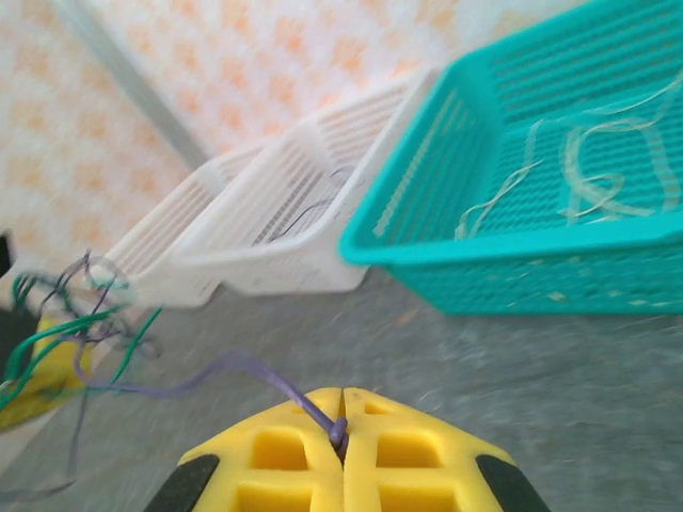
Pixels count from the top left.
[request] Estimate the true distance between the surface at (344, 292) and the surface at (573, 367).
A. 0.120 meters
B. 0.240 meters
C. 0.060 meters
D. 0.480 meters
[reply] B. 0.240 meters
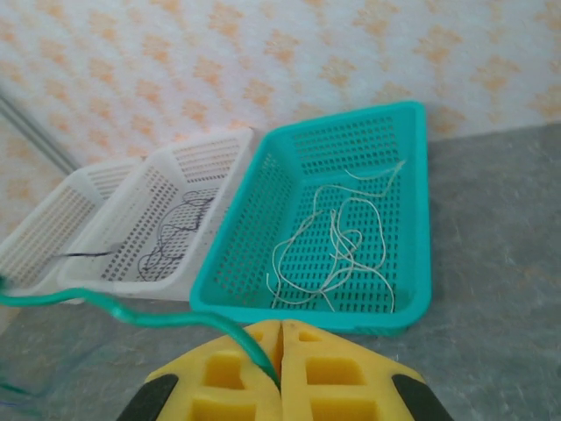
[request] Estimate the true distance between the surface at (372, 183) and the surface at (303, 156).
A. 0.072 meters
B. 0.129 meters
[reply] B. 0.129 meters
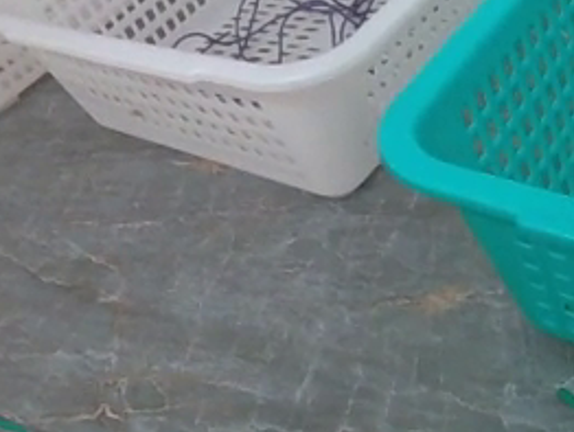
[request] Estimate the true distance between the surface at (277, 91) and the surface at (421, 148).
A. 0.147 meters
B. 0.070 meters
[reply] B. 0.070 meters
